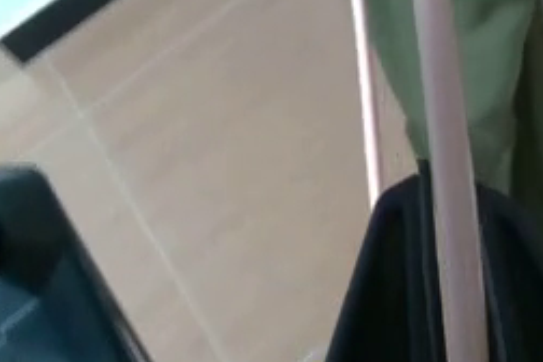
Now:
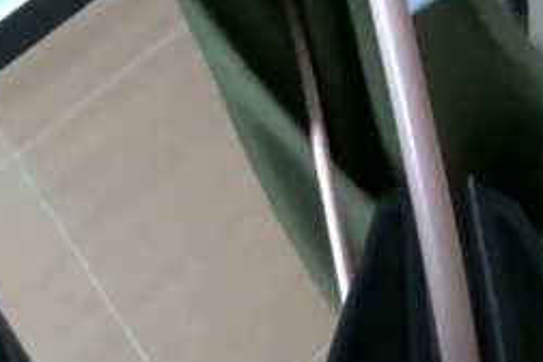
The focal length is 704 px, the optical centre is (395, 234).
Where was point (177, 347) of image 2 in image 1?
[228, 301]
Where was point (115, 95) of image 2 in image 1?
[178, 59]
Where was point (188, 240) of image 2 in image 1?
[242, 199]
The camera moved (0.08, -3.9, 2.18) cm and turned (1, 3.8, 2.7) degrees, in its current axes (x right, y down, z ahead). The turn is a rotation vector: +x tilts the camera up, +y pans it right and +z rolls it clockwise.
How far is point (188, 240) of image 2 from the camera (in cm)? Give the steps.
Match in image 1: (242, 199)
Lens distortion: small
Corrected for the turn = (242, 199) rotated by (-1, -3.8, -2.7) degrees = (191, 219)
Parallax in y = 219 - 240 = -21 px
Pixels from centre = 219 - 234 = -15 px
Depth = (focal length * move down - pixels from centre * move ahead) / parallax = (704 * (-3.9) - (-15) * 2.18) / (-21) = (-2745.6 - (-32.7)) / (-21) = -2712.9 / (-21) = 129.2 cm
